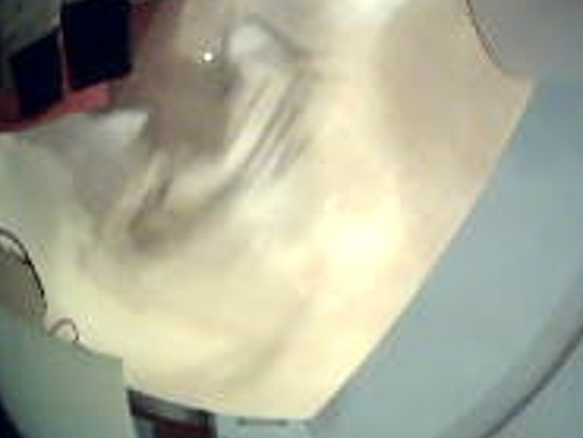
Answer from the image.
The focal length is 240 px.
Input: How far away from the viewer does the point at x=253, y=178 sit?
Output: Roughly 0.170 m from the viewpoint.
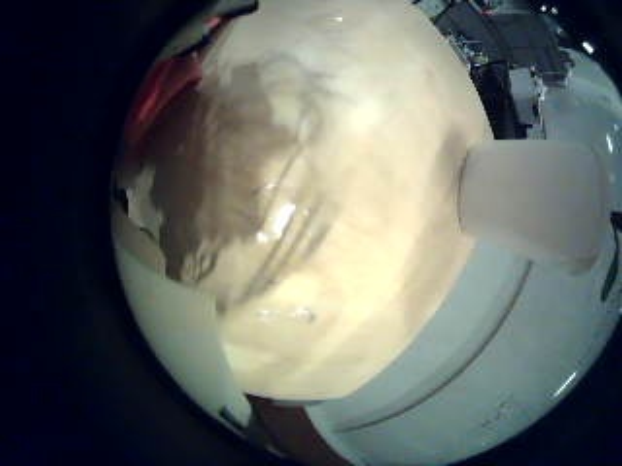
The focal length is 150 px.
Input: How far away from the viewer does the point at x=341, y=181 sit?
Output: Roughly 0.105 m from the viewpoint.
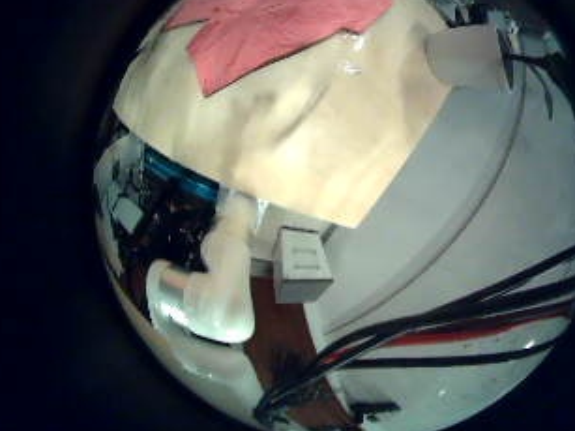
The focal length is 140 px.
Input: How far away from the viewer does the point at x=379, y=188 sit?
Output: Roughly 0.332 m from the viewpoint.
